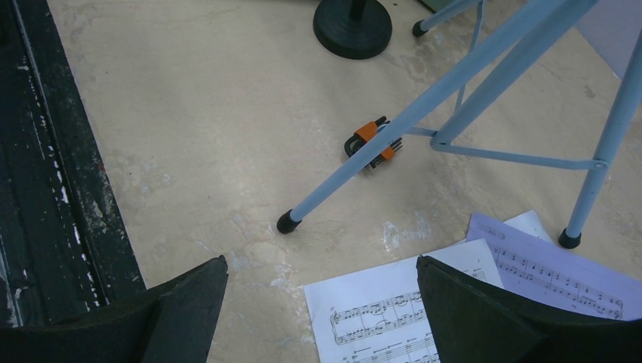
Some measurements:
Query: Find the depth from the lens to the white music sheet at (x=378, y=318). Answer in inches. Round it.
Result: Its depth is about 13 inches.
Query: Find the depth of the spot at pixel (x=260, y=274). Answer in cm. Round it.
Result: Approximately 33 centimeters.
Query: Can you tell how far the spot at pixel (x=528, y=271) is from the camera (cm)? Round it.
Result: Maybe 37 centimeters.
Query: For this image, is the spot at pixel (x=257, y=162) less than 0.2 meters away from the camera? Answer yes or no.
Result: no
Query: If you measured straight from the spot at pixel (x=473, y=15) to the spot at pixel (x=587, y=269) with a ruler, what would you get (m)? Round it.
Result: Straight line: 0.39 meters.
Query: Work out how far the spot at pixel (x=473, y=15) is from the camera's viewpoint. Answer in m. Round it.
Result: It's roughly 0.50 meters from the lens.
